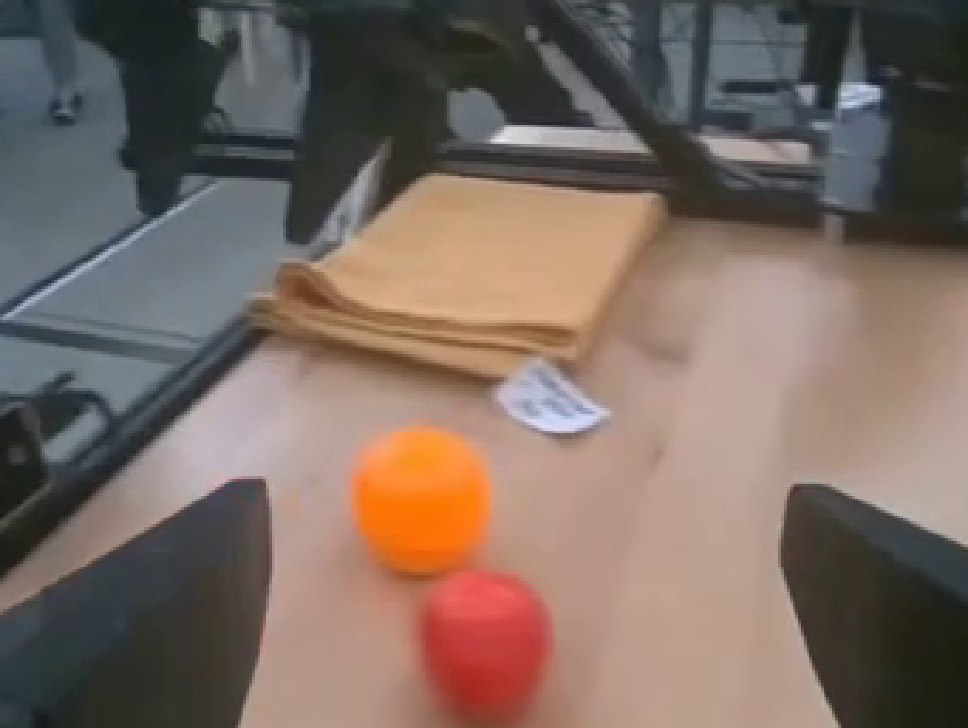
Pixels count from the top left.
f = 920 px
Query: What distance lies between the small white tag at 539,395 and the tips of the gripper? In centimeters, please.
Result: Close to 34.0 centimeters.
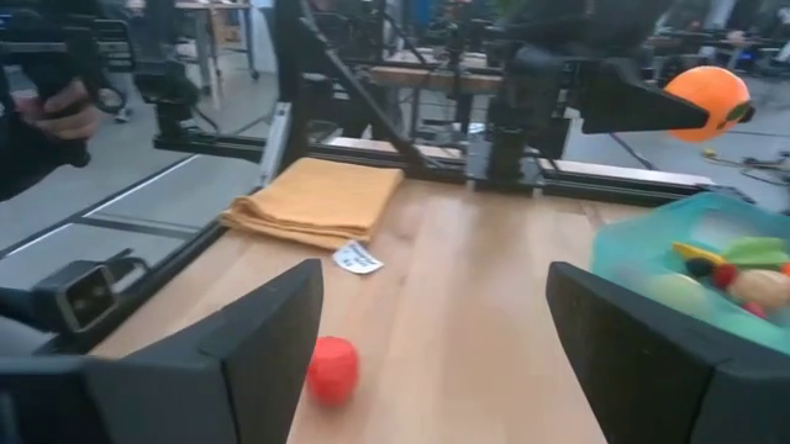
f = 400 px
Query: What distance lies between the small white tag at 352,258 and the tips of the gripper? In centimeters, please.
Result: Close to 34.7 centimeters.
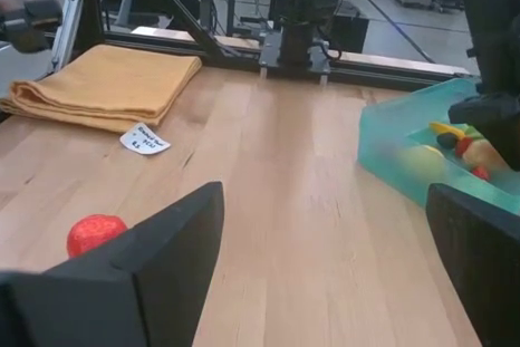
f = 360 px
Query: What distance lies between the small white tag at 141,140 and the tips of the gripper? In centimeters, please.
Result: Close to 35.7 centimeters.
